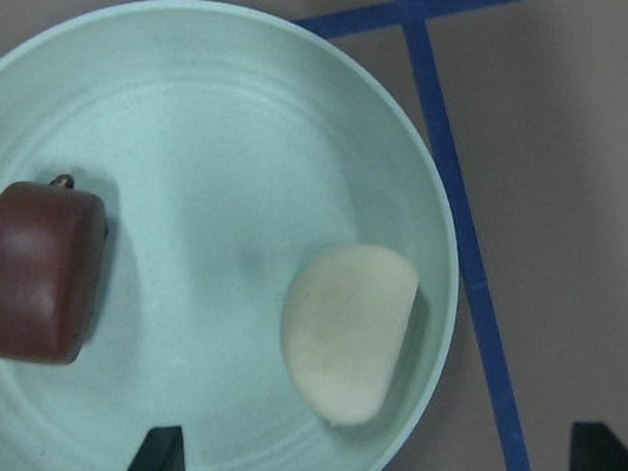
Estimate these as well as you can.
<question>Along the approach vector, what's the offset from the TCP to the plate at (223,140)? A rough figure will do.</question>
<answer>10 cm.</answer>
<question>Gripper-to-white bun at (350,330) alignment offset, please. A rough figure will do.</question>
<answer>0 cm left and 1 cm up.</answer>
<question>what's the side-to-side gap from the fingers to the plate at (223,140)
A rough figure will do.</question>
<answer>5 cm left.</answer>
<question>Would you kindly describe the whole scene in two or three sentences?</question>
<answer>A shallow, pale blue-green dish sits on a greyish surface crossed by dark blue lines. Inside it are a smooth off-white piece with one flat side and a shiny dark reddish-brown object with a small stem-like bump. Dark tips, probably parts of a gripper, show along the bottom edge.</answer>
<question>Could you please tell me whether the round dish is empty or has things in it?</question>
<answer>It has things in it.</answer>
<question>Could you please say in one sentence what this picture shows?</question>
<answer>A pale, rounded object and a dark reddish-brown object rest in a light blue-green round dish on a surface marked with blue lines.</answer>
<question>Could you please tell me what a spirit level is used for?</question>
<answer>A spirit level is used to check whether a surface is perfectly horizontal or vertical.</answer>
